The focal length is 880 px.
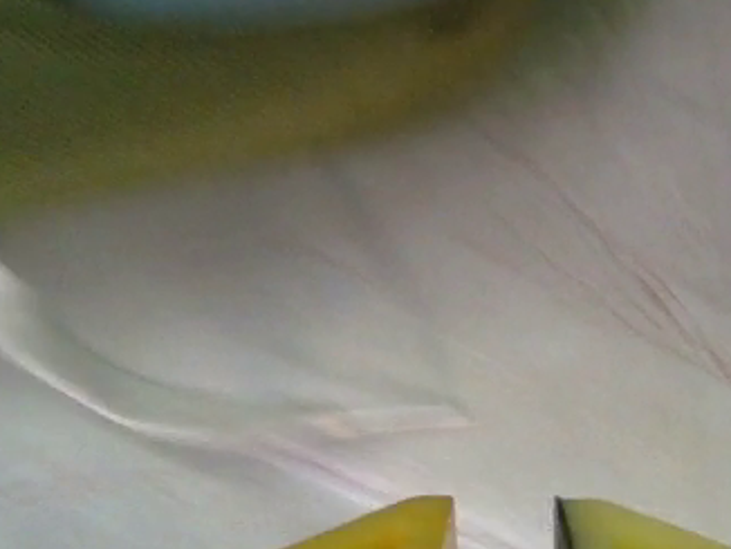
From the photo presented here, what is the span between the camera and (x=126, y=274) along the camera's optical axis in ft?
0.605

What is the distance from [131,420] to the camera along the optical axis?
0.186 meters

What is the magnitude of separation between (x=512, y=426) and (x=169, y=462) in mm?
71

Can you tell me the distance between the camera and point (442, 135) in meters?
0.154

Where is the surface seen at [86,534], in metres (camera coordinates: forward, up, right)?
(0.193, -0.053, -0.056)

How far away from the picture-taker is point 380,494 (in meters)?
0.164

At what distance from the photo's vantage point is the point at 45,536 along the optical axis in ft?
0.647

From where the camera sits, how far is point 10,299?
0.194 m

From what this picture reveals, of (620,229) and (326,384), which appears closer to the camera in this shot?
(620,229)

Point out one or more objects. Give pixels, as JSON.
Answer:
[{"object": "blurred lace", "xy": [79, 368]}]

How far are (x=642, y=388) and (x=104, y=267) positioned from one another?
0.358ft

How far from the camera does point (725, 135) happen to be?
13.4 centimetres

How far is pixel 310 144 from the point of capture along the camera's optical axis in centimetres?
16.4

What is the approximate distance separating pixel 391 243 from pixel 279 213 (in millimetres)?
23

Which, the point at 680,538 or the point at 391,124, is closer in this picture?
the point at 680,538

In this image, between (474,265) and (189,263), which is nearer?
(474,265)

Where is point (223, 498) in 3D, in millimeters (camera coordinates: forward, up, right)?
(178, -43, -27)

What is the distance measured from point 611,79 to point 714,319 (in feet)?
0.141
